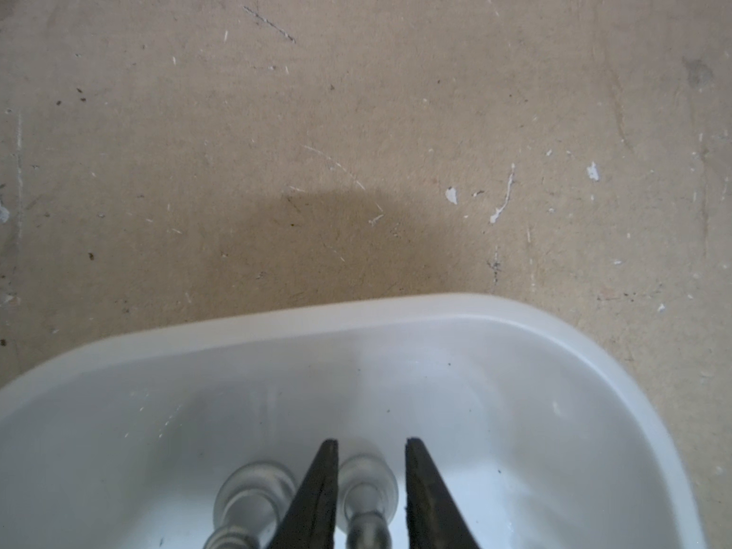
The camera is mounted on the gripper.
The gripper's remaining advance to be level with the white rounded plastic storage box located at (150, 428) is 1.6 cm.
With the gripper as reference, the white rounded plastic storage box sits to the left.
